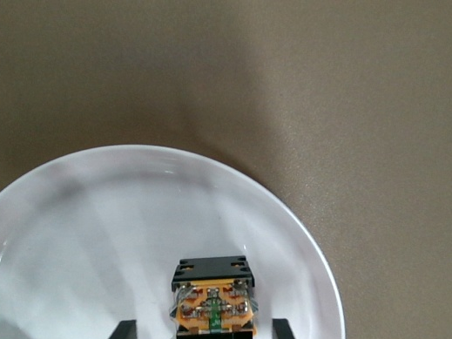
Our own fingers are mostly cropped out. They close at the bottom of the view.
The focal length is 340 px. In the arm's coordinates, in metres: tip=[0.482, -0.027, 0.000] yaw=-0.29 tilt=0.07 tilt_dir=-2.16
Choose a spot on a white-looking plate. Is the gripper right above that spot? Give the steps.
White-looking plate: at (73, 252)
Where the gripper would land: (203, 333)
Gap right in the image ≈ -0.063 m
Gap up in the image ≈ 0.040 m
Image right, in the arm's axes = (cos(yaw), sin(yaw)) = (cos(-0.29), sin(-0.29)) = (0.958, -0.286)
Image up, in the arm's axes = (-sin(yaw), cos(yaw)) = (0.286, 0.958)
Move = gap right · image right + gap up · image up = -0.063 · (0.958, -0.286) + 0.040 · (0.286, 0.958) = (-0.049, 0.056) m
Target = tip + move = (0.482, -0.027) + (-0.049, 0.056) = (0.433, 0.029) m
Distance to move = √((-0.049)² + 0.056²) = 0.074 m
Lined up (within 0.02 m)? 0.074 ≥ 0.02, so no
